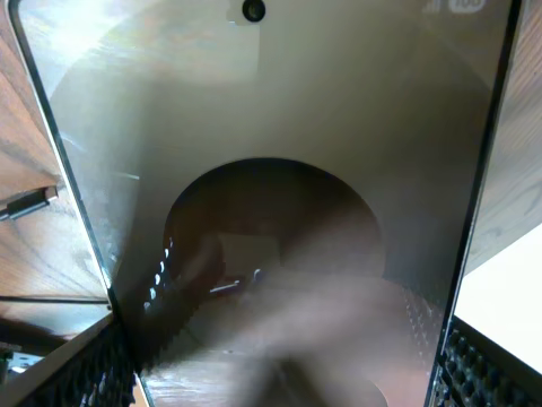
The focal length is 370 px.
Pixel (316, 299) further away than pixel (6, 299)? no
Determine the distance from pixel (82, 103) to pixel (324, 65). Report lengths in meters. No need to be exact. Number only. 0.05
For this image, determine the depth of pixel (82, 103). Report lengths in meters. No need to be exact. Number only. 0.07
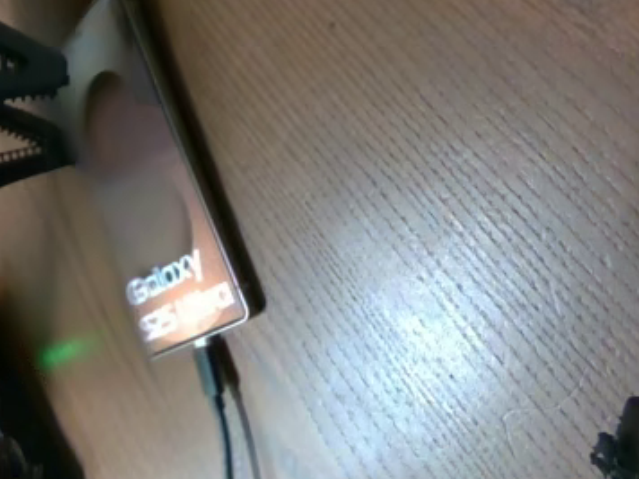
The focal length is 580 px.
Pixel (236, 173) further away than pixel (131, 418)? no
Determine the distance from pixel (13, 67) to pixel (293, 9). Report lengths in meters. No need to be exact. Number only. 0.12
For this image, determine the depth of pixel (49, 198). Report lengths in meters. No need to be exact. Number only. 0.33
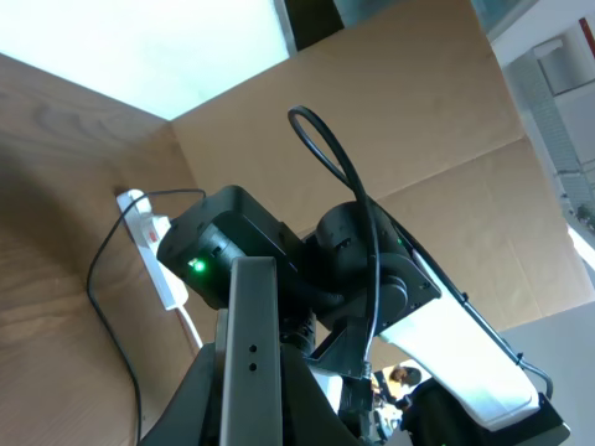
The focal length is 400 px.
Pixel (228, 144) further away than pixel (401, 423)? yes
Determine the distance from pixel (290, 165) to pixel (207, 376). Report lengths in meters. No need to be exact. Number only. 0.96
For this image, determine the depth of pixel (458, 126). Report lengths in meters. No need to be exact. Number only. 0.97
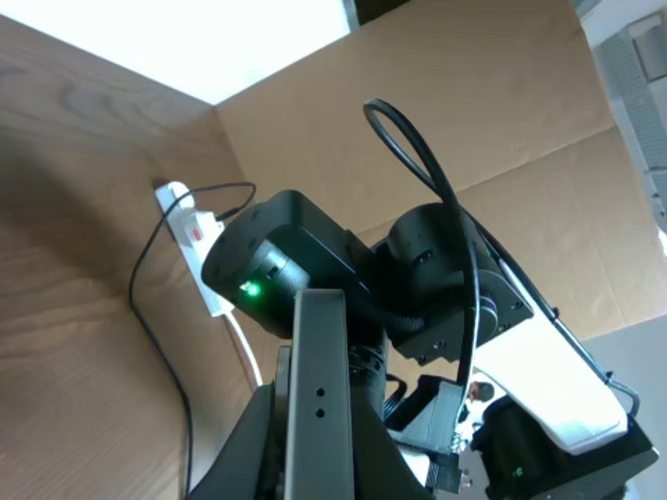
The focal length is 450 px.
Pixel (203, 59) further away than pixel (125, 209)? yes
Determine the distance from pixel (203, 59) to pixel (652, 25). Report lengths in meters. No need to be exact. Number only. 3.08
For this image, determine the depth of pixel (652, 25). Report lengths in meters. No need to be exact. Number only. 2.76
